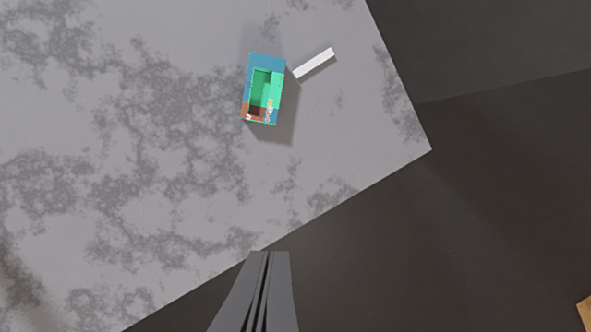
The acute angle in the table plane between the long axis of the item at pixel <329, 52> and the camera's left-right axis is 32 deg.
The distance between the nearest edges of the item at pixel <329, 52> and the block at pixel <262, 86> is 13 mm.
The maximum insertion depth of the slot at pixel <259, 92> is 14 mm.
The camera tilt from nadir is 10 deg.
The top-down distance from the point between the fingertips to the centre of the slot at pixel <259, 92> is 113 mm.
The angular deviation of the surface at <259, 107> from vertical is 90 deg.
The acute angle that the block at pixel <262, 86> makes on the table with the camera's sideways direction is 80 deg.
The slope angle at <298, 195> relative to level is 0 deg.
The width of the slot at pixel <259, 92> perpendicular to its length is 26 mm.
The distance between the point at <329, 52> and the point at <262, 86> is 115 mm.
